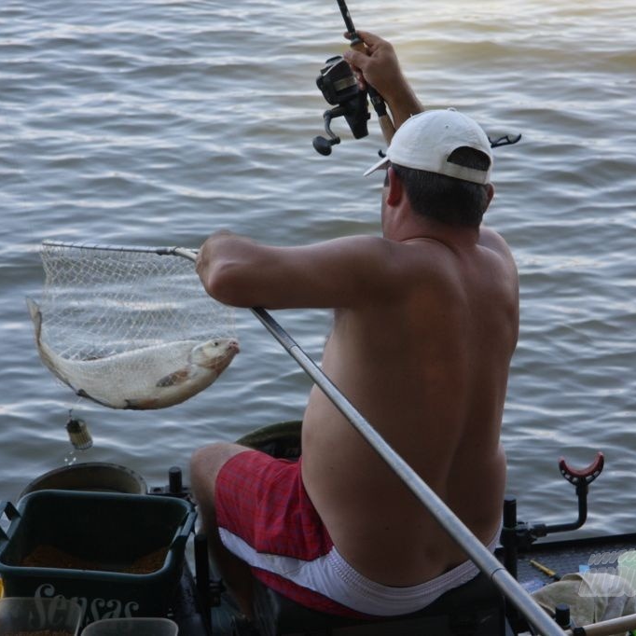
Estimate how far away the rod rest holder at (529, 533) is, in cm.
687.1
